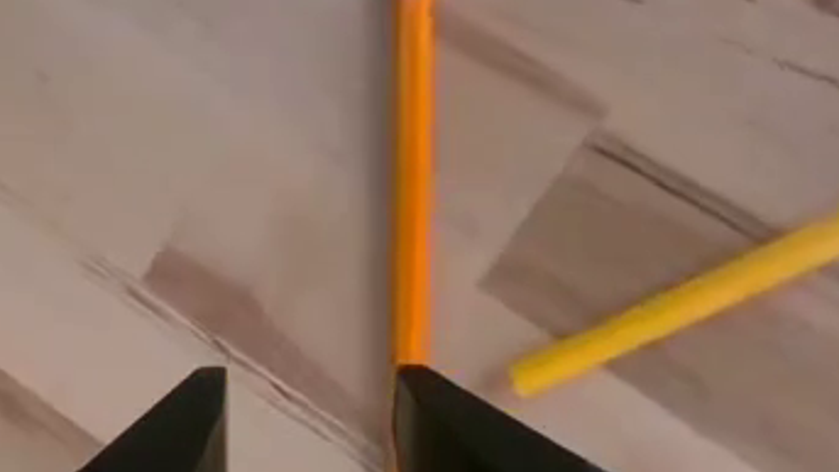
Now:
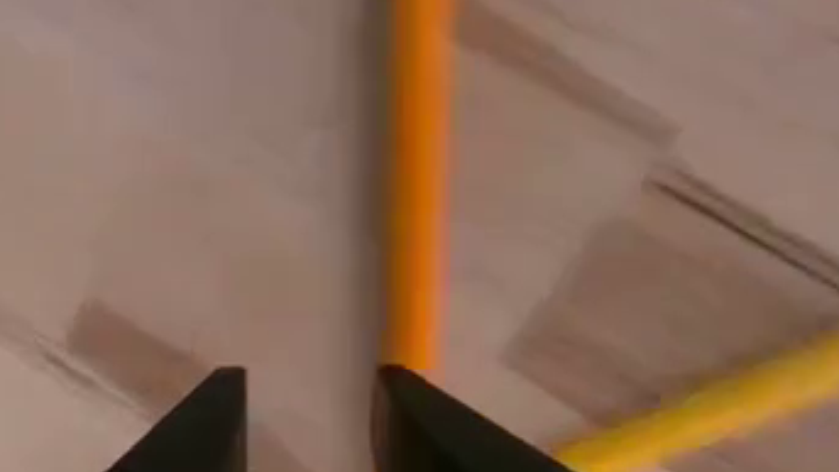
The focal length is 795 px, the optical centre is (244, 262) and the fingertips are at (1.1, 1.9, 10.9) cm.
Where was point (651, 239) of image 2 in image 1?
[592, 190]
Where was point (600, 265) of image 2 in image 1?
[553, 211]
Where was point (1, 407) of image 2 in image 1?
[91, 334]
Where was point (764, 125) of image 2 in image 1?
[672, 103]
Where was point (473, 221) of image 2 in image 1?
[457, 179]
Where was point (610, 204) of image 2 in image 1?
[559, 163]
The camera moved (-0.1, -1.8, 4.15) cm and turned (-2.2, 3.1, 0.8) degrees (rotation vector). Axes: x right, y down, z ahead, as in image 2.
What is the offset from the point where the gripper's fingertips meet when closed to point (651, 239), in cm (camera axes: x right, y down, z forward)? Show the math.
Match in image 1: (592, 190)
Lens distortion: small
Without the rotation = (592, 190) rotated by (2.2, -3.1, -0.8) degrees = (542, 157)
Parallax in x = 542 - 651 = -109 px
Pixels from centre = 542 - 244 = 298 px
Depth = (focal length · move right - pixels from centre · move ahead) / parallax = (795 · (-0.1) - 298 · 4.15) / (-109) = (-79.5 - 1236.7) / (-109) = -1316.2 / (-109) = 12.1 cm
Right of the camera = (x - centre x) · depth / focal length = (651 - 244) · 12.1 / 795 = 6.2 cm
Down from the camera = (y - centre y) · depth / focal length = (239 - 262) · 12.1 / 795 = -0.4 cm
From the fingertips = (right, down, depth) - fingertips = (6.2, -0.4, 12.1) - (1.1, 1.9, 10.9) = (5.1, -2.3, 1.2) cm
Would closing now pinch that exact spot? no
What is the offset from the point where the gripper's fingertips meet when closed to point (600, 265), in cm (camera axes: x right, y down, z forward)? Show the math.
Match in image 1: (553, 211)
Lens distortion: small
Without the rotation = (553, 211) rotated by (2.2, -3.1, -0.8) degrees = (504, 178)
Parallax in x = 504 - 600 = -96 px
Pixels from centre = 504 - 244 = 260 px
Depth = (focal length · move right - pixels from centre · move ahead) / parallax = (795 · (-0.1) - 260 · 4.15) / (-96) = (-79.5 - 1079) / (-96) = -1158.5 / (-96) = 12.1 cm
Right of the camera = (x - centre x) · depth / focal length = (600 - 244) · 12.1 / 795 = 5.4 cm
Down from the camera = (y - centre y) · depth / focal length = (265 - 262) · 12.1 / 795 = 0.0 cm
From the fingertips = (right, down, depth) - fingertips = (5.4, 0.0, 12.1) - (1.1, 1.9, 10.9) = (4.3, -1.9, 1.2) cm
Would closing now pinch that exact spot? no
